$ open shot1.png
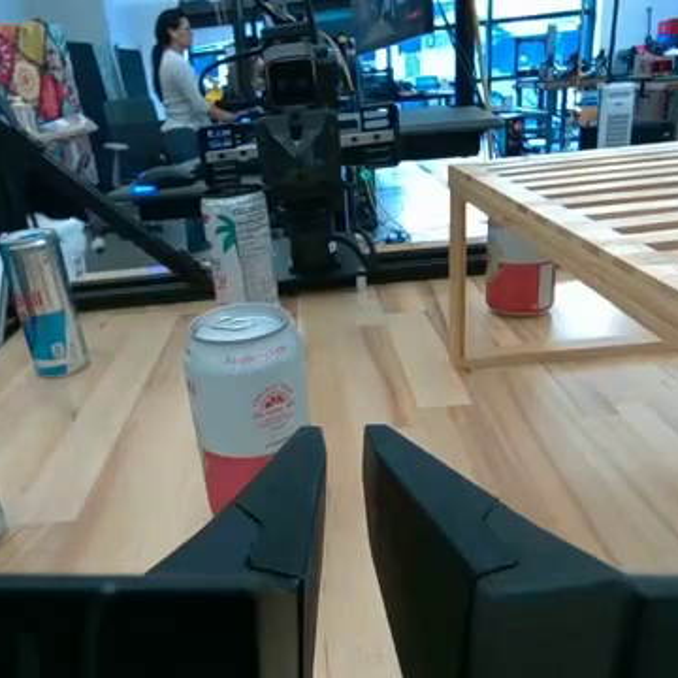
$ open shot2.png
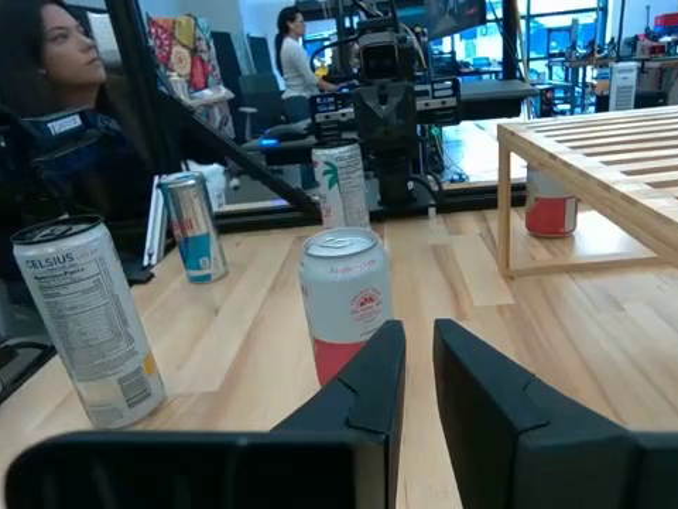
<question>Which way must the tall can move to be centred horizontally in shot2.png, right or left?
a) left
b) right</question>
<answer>b</answer>
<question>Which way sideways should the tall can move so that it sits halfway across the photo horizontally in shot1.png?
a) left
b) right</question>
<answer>b</answer>
